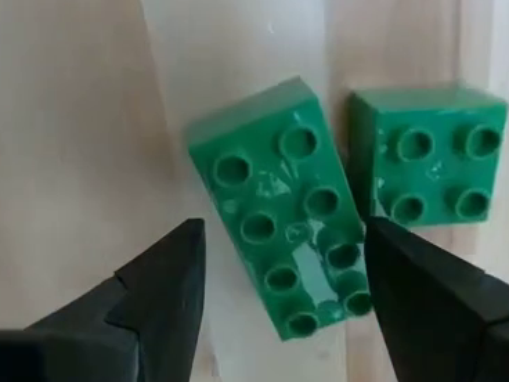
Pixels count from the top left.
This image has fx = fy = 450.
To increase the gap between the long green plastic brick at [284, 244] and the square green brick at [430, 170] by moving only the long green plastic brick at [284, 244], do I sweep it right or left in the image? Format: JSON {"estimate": "left"}
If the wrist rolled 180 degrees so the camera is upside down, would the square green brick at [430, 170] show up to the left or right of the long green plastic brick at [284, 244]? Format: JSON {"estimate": "left"}
